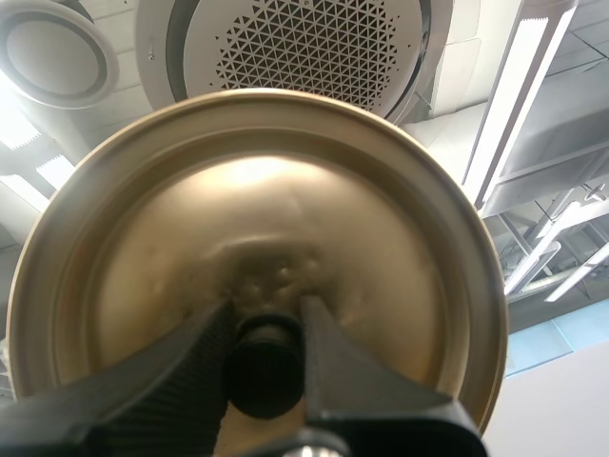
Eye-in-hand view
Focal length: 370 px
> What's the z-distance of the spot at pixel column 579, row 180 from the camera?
280.5 centimeters
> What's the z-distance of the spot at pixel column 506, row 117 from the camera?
169.4 centimeters
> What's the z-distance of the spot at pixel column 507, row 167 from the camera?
237.9 centimeters
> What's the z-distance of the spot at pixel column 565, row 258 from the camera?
553.9 centimeters
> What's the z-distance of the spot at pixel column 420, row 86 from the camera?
127.0 centimeters
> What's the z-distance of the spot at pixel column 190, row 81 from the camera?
99.7 centimeters
